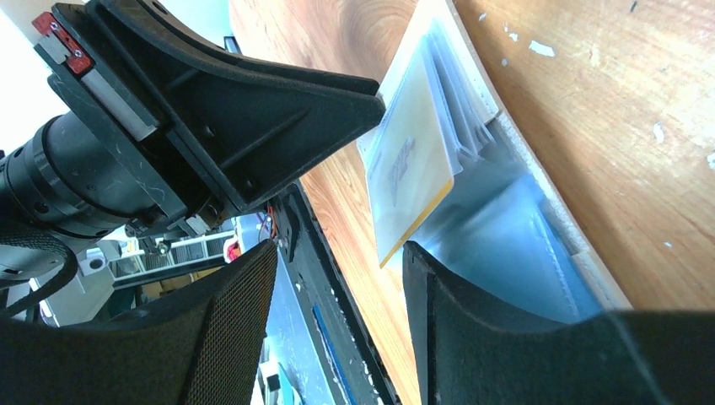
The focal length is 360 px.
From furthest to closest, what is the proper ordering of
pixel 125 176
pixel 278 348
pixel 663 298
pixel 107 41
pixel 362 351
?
pixel 278 348, pixel 362 351, pixel 125 176, pixel 107 41, pixel 663 298

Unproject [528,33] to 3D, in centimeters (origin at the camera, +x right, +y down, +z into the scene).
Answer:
(5.1, -4.8, 10.4)

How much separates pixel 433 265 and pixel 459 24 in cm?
8.2

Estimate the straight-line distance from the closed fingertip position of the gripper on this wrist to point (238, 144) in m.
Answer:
0.068

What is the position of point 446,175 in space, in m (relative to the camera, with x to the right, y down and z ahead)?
(0.026, -0.007, 0.103)

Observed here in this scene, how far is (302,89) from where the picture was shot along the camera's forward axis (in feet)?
0.532

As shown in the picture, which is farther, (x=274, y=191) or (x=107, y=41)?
(x=274, y=191)

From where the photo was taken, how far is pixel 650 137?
0.267 feet

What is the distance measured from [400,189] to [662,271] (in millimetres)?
79

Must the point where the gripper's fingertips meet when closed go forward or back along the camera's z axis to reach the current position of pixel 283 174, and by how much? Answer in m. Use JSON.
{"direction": "forward", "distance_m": 0.026}

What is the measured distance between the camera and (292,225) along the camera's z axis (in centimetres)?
37.8

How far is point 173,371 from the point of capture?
2.48 inches

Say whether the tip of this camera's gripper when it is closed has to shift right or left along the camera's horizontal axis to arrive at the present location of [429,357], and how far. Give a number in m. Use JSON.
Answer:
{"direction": "right", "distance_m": 0.026}

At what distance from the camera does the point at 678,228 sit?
8.0 cm

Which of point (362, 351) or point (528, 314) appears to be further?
point (362, 351)

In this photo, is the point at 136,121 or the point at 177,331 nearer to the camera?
the point at 177,331

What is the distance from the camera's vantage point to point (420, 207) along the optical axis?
0.389 feet

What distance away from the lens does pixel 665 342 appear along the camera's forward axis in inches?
1.24

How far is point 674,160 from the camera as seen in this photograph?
0.078 m

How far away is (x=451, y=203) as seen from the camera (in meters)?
0.123

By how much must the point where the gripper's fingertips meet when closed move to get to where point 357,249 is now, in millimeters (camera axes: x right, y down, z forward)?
(8, 14, 102)

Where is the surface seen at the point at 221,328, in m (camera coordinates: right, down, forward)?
(-0.031, 0.030, 0.085)

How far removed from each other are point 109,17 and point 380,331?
21.6 cm

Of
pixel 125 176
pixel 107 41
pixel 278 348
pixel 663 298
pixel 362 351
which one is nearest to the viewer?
pixel 663 298

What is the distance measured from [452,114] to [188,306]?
0.093 metres

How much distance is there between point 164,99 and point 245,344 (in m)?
0.103
